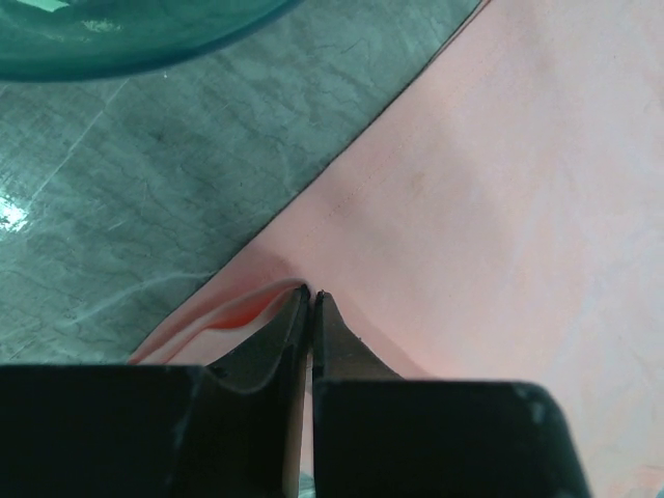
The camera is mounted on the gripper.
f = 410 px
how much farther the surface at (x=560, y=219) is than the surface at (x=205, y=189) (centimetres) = 10.6
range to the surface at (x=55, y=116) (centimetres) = 12.8
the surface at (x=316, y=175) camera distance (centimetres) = 17.6
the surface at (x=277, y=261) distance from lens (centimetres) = 18.2
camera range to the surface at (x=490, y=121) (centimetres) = 20.8
